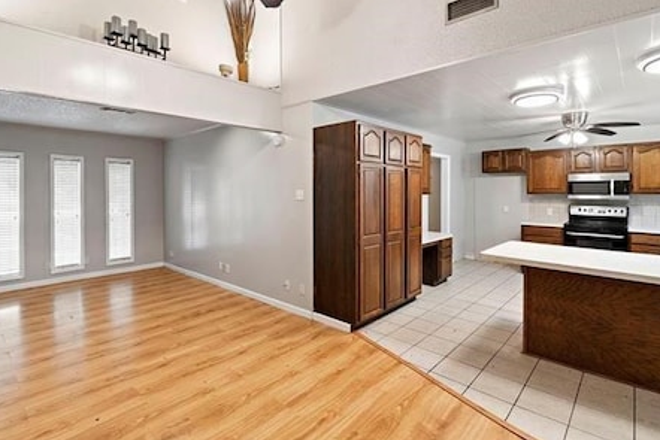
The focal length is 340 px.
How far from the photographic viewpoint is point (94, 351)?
11.0 feet

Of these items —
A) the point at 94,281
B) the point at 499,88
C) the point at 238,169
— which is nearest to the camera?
the point at 499,88

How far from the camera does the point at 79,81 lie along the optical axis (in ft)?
9.02

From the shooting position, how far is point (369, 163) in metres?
3.64

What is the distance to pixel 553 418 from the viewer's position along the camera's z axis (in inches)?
89.9

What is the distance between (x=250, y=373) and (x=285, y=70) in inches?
128

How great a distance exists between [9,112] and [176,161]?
2.36 m

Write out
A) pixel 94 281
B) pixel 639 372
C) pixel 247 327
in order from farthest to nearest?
pixel 94 281, pixel 247 327, pixel 639 372

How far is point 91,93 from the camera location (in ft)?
9.25

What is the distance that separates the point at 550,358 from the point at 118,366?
3643 mm

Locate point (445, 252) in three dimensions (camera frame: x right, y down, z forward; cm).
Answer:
(181, 48, 536)

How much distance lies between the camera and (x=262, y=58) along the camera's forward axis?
4425 mm

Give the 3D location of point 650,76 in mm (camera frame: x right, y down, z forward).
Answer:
(2736, -1230, 2741)

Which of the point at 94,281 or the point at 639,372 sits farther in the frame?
the point at 94,281

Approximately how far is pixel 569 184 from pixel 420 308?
11.6ft

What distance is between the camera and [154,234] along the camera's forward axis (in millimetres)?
6685

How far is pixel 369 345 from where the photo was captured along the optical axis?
3.40m

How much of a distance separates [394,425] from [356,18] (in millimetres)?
3391

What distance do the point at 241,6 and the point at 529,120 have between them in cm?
422

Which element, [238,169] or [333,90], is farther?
[238,169]

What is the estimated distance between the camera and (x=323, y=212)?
151 inches

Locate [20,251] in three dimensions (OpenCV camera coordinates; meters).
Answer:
(-4.53, 0.42, 5.28)
